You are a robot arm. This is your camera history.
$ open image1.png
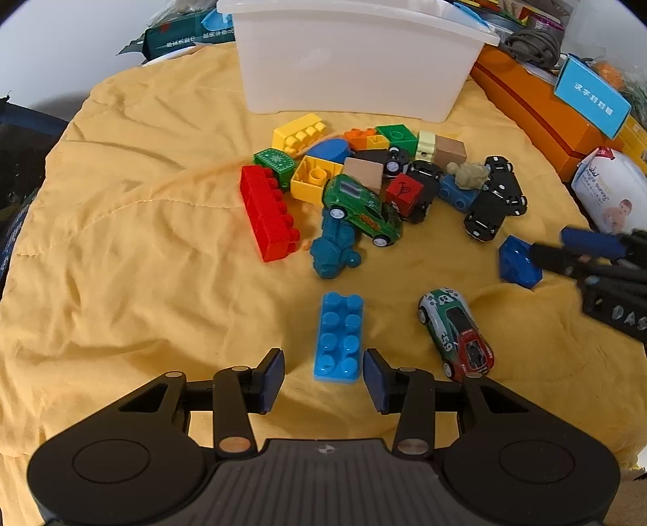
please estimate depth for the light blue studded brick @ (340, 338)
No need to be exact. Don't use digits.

sixteen centimetres

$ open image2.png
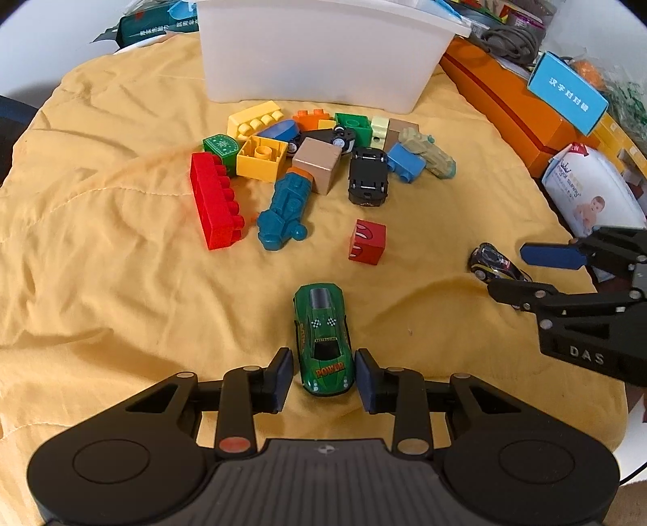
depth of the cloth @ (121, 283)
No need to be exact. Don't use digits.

sixteen centimetres

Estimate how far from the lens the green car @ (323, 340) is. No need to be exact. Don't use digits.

fifteen centimetres

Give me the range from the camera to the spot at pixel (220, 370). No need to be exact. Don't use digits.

fifteen centimetres

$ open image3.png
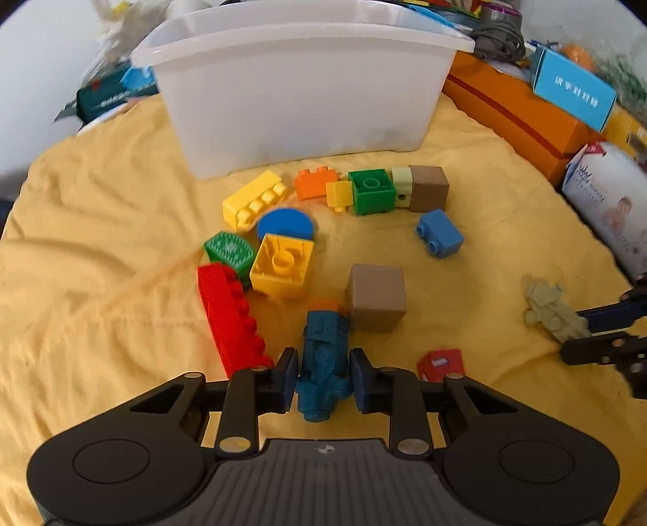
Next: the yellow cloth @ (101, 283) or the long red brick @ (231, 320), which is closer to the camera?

the long red brick

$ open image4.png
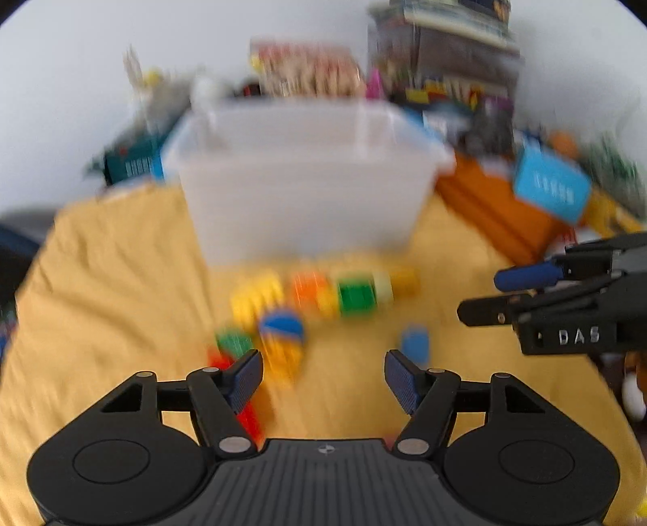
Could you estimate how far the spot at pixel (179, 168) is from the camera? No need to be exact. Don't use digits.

twenty centimetres

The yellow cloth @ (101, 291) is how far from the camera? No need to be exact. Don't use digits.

twenty-seven centimetres

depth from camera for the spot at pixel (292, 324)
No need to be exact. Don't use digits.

twenty-six centimetres

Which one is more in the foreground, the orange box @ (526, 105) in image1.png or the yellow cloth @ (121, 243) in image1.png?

the yellow cloth

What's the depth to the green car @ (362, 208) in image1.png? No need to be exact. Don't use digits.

nineteen centimetres

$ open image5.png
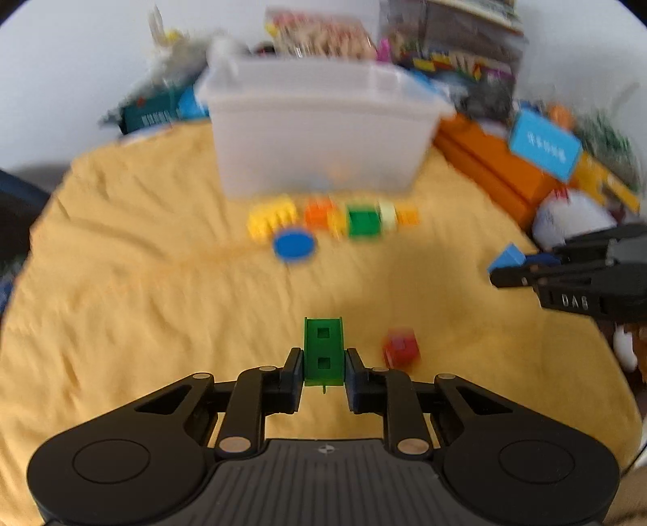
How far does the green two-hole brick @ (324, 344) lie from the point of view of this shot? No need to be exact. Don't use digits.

fifteen centimetres

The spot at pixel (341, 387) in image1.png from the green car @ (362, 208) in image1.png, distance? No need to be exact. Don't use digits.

eleven centimetres

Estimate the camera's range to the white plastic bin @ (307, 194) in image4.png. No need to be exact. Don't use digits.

twenty-six centimetres

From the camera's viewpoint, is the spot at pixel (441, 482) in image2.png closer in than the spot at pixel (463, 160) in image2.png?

yes

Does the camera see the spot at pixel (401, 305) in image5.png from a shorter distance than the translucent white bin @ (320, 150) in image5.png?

yes

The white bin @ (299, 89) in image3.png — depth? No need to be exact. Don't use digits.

nineteen centimetres

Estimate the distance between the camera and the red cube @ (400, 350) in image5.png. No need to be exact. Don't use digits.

twenty centimetres

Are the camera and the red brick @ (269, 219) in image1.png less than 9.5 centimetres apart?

no

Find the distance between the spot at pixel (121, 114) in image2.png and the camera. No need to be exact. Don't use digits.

twenty-three centimetres

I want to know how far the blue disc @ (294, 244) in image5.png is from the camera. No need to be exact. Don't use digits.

twenty-seven centimetres

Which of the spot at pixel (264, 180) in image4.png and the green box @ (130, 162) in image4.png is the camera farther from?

the green box @ (130, 162) in image4.png

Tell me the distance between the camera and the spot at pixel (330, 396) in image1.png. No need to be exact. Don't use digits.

sixteen centimetres

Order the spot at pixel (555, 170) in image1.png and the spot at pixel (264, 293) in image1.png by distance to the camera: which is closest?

the spot at pixel (264, 293) in image1.png

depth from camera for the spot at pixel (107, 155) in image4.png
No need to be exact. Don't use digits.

forty-two centimetres

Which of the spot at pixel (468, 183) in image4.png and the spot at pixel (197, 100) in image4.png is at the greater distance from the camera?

the spot at pixel (197, 100) in image4.png

